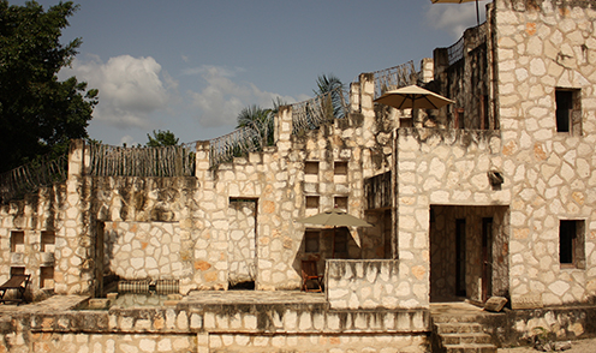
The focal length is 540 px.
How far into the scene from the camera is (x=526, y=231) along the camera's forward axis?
10623 millimetres

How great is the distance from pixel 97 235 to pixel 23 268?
6.52 feet

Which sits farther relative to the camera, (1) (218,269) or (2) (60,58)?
(2) (60,58)

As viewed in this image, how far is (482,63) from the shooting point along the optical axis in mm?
11680

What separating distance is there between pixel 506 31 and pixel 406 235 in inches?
178

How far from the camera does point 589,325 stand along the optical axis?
10492 millimetres

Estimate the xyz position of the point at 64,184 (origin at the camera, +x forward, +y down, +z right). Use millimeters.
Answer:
(13548, 198, -5948)

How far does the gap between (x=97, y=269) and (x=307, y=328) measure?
668 cm

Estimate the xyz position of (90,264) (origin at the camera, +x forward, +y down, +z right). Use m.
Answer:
(13.47, 2.23, -5.24)

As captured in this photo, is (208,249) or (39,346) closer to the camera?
(39,346)

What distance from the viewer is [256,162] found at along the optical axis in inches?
533

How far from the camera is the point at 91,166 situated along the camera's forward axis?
1373cm

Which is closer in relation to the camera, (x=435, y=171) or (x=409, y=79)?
(x=435, y=171)

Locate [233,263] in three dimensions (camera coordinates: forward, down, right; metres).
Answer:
(14.08, 2.28, -1.69)

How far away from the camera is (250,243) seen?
14886mm

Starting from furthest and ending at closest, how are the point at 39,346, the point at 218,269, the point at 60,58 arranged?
the point at 60,58 > the point at 218,269 > the point at 39,346

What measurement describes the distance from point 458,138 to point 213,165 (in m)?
6.19

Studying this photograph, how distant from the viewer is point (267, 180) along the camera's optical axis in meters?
13.5

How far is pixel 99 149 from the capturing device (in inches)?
543

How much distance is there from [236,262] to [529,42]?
8.49m

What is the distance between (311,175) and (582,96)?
20.2ft

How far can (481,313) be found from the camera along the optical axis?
406 inches

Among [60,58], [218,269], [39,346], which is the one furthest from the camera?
[60,58]
